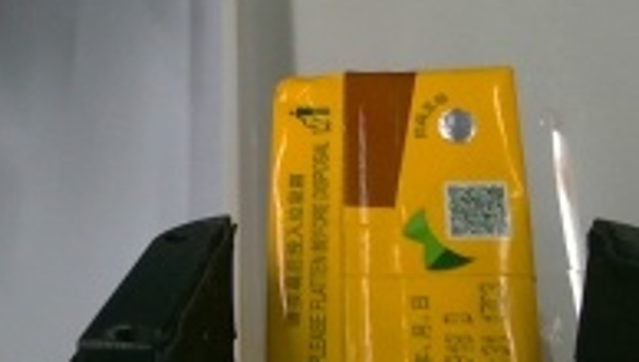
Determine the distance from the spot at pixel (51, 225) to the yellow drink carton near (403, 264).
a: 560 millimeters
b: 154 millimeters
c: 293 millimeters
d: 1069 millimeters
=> b
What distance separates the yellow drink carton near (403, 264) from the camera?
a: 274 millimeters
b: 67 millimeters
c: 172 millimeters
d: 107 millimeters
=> d
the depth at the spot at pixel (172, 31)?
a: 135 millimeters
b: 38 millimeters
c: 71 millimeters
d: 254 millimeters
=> d
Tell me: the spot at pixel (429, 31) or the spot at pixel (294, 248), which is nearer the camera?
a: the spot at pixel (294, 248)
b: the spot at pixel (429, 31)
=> a
